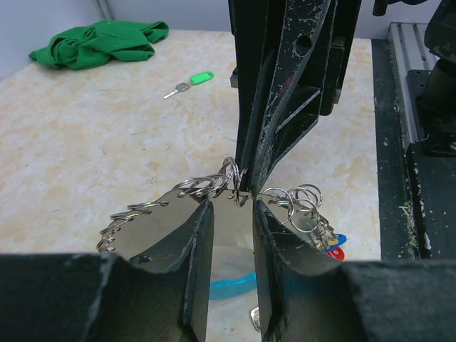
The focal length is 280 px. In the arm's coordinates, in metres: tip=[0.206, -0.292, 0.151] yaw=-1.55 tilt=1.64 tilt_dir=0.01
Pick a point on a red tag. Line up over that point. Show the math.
Red tag: pixel (339, 252)
Going straight down, the gripper lands at: (251, 292)
Offset right in the picture ≈ 0.086 m
Offset up in the picture ≈ 0.040 m
Picture right, in the arm's axes = (cos(yaw), sin(yaw)) = (cos(-1.55), sin(-1.55)) = (0.021, -1.000)
Picture up, in the arm's axes = (-sin(yaw), cos(yaw)) = (1.000, 0.021)
Move = offset right × picture right + offset up × picture up = 0.086 × (0.021, -1.000) + 0.040 × (1.000, 0.021) = (0.042, -0.085) m
Target = tip + move = (0.206, -0.292) + (0.042, -0.085) = (0.248, -0.377) m
Length of the move = √(0.042² + (-0.085)²) = 0.095 m
Lined up already (within 0.02 m)? 0.095 ≥ 0.02, so no
